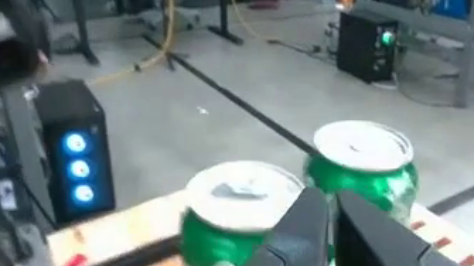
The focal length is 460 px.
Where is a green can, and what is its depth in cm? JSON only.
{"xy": [242, 193], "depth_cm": 21.1}
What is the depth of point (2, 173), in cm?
172.0
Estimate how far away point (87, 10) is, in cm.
462.0
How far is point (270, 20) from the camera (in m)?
5.11
